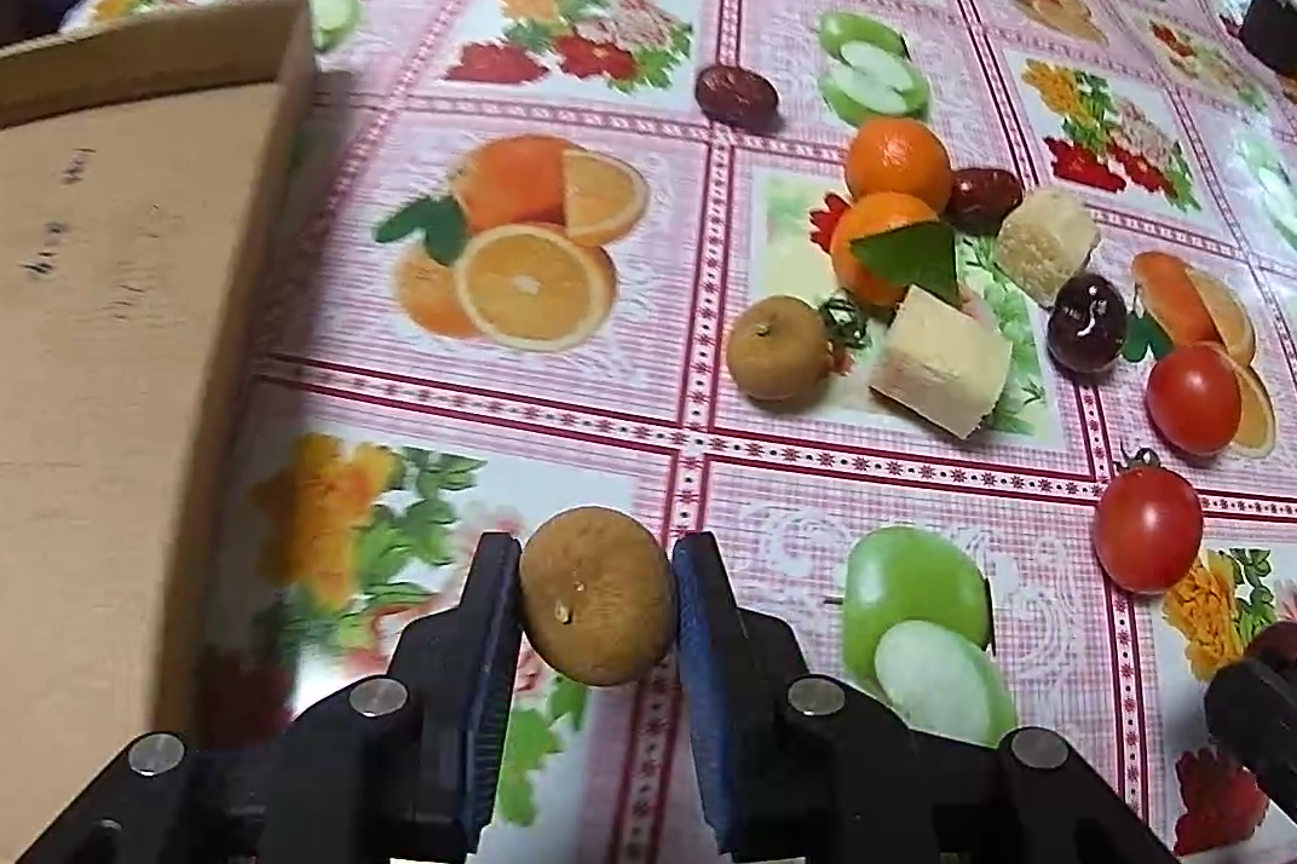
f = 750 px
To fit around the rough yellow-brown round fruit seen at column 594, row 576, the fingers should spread 23 millimeters.
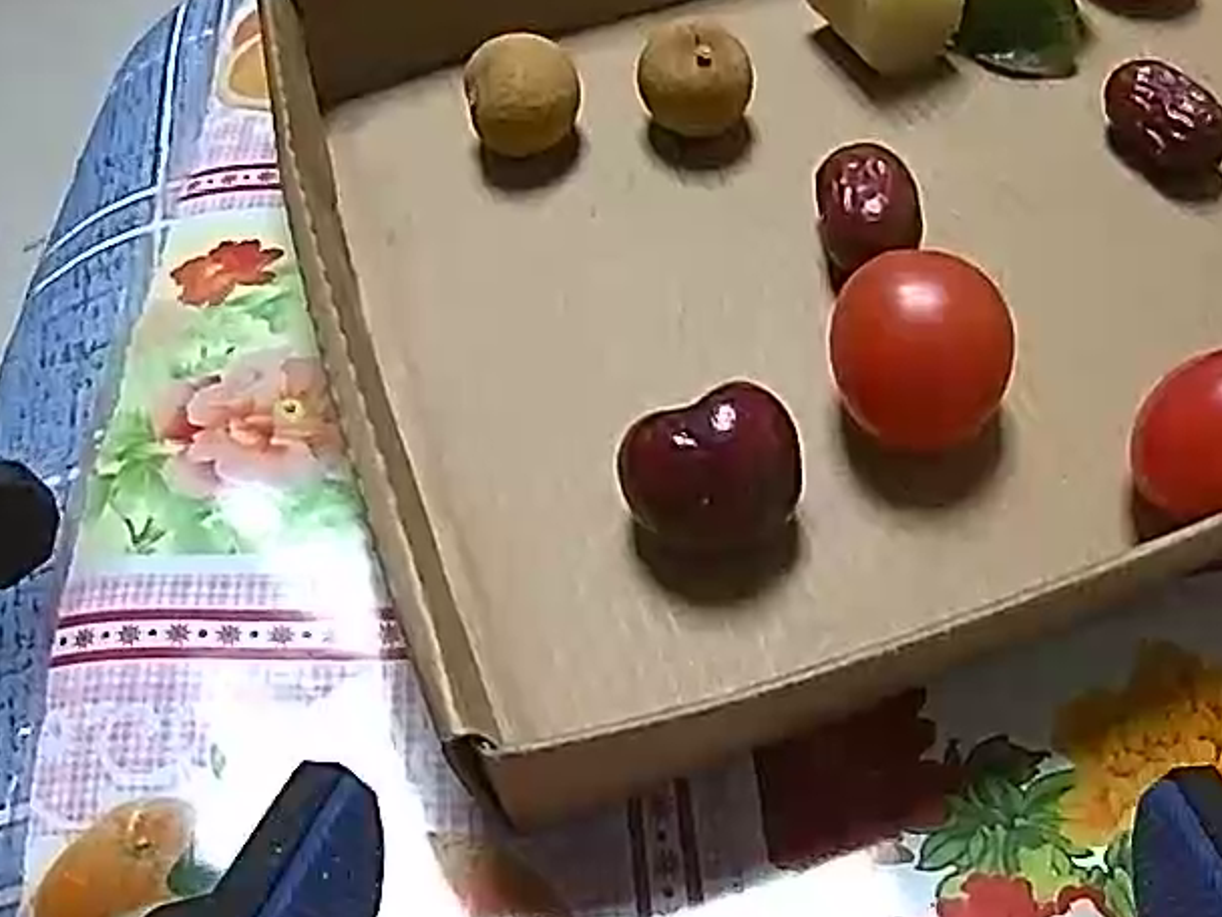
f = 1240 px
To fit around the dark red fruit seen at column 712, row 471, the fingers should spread 29 millimeters.
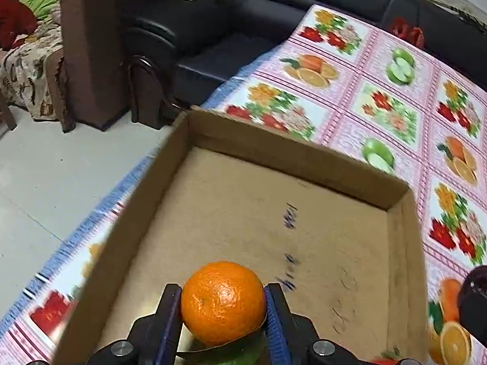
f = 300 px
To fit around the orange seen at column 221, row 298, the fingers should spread 32 millimeters.
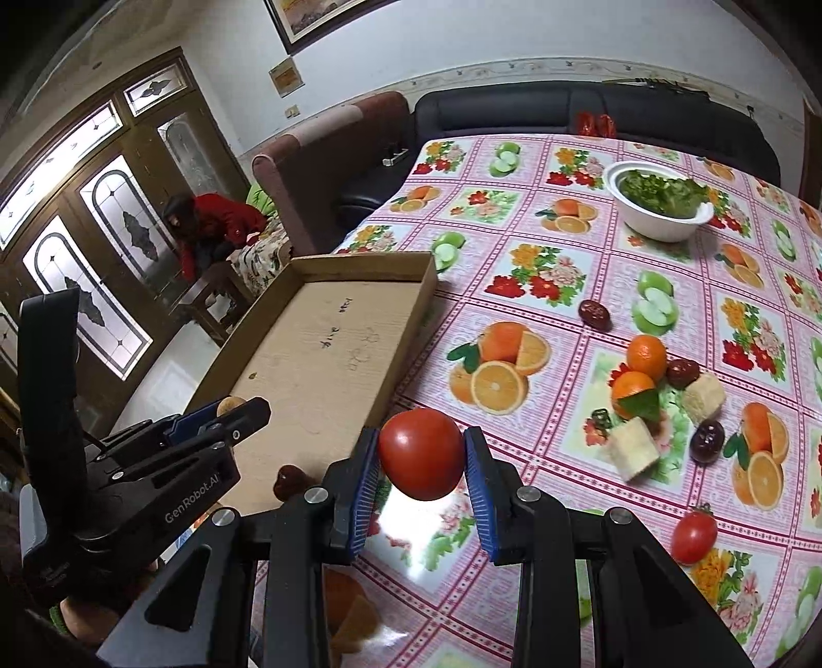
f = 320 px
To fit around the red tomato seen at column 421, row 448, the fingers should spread 30 millimeters.
